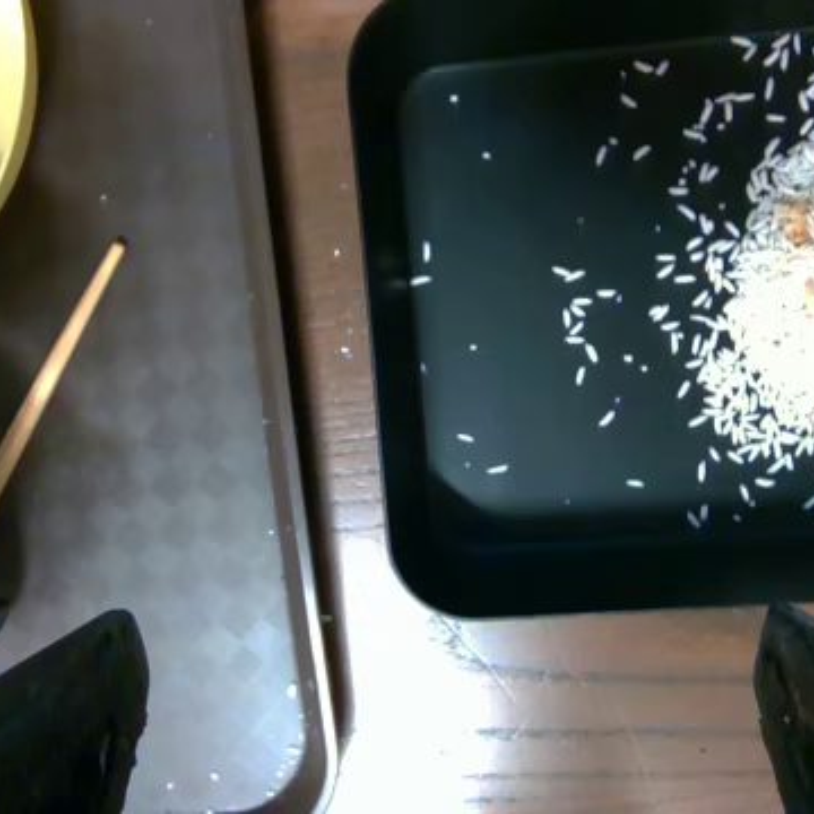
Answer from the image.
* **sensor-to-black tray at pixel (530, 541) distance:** 0.26 m
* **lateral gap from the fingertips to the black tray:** right by 0.03 m
